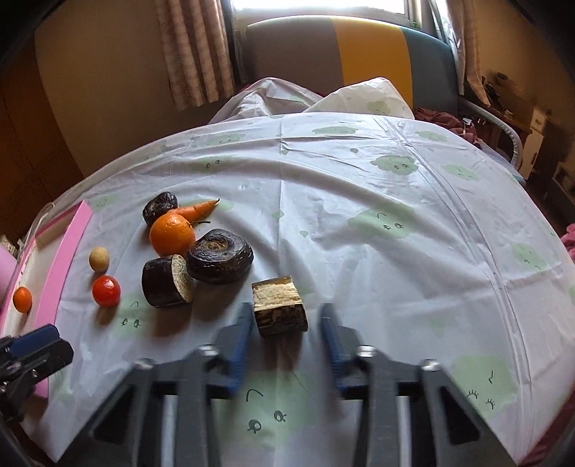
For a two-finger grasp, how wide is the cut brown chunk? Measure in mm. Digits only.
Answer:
24
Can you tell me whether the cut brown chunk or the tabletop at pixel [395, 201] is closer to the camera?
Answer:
cut brown chunk
